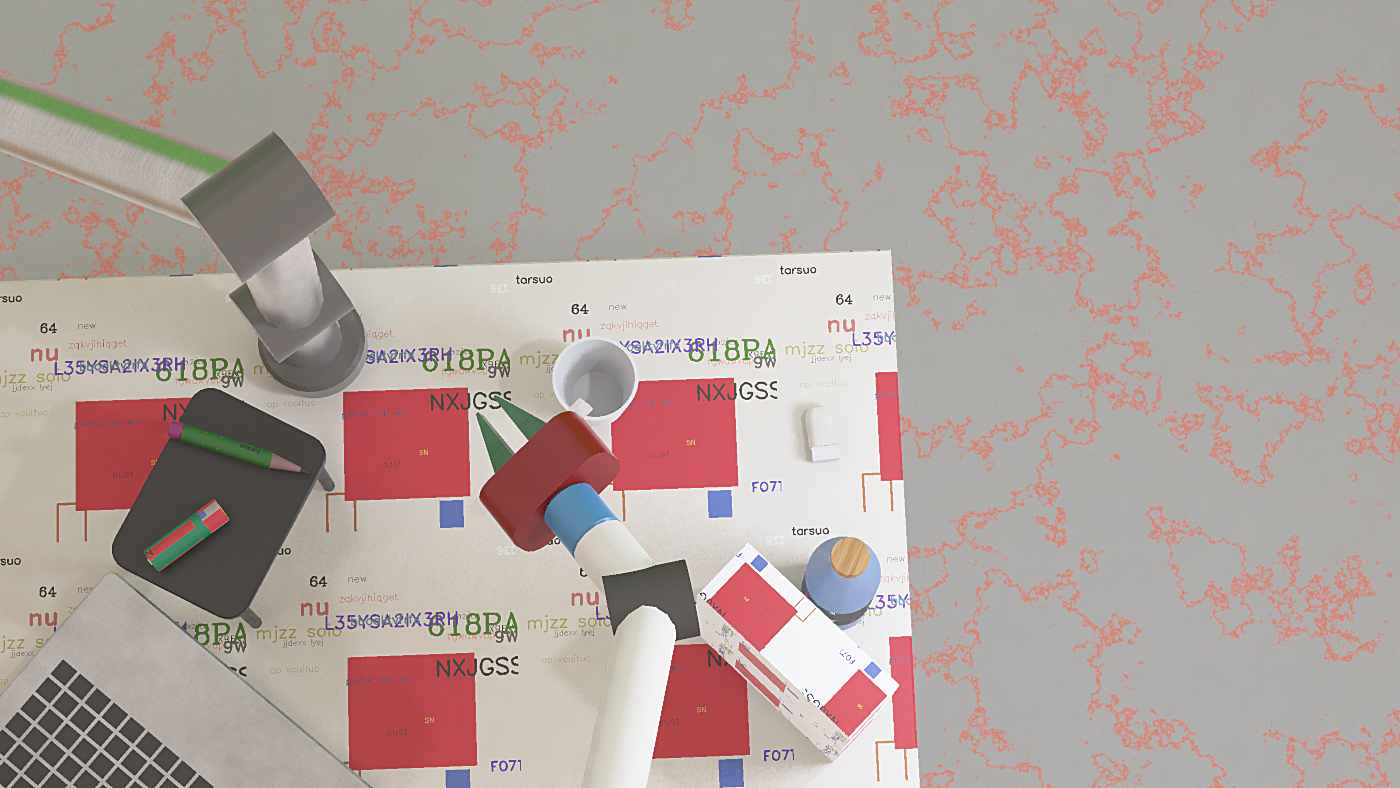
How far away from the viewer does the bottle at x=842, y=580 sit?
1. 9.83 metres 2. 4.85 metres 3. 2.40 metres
3
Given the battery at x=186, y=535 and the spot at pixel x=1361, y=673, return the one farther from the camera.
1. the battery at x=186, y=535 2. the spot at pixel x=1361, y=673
2
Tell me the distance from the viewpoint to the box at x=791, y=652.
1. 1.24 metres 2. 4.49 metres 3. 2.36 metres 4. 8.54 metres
3
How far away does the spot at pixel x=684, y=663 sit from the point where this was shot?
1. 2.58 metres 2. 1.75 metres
1
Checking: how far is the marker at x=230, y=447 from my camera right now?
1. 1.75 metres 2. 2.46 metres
2
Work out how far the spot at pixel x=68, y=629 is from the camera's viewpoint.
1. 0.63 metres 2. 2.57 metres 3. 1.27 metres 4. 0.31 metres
2
